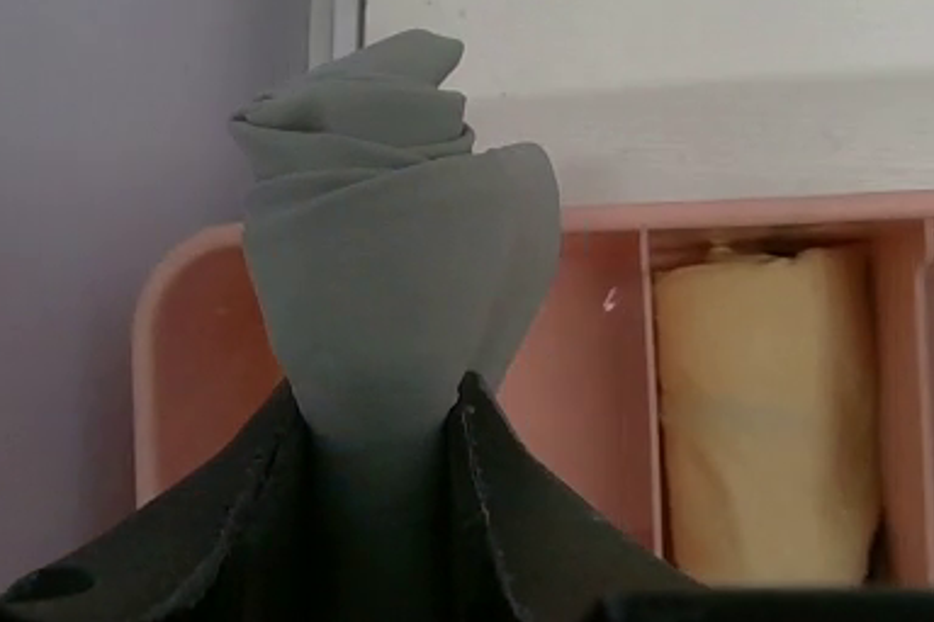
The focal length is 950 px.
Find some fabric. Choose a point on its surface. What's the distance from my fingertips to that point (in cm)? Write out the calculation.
Where the fingertips would meet: at (391, 383), depth ≈ 14.8 cm
Fabric: at (760, 334), depth ≈ 23.1 cm
Ahead = object depth - fingertip depth = 23.1 - 14.8 = 8.3 cm
Right of the fingertips ≈ 8.5 cm
Down from the fingertips ≈ 0.2 cm
Distance = sqrt(ahead^2 + right^2 + down^2) = sqrt(8.3^2 + 8.5^2 + 0.2^2) = 11.9 cm
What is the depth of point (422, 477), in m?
0.120
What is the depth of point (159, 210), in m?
0.252
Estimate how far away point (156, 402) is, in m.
0.221
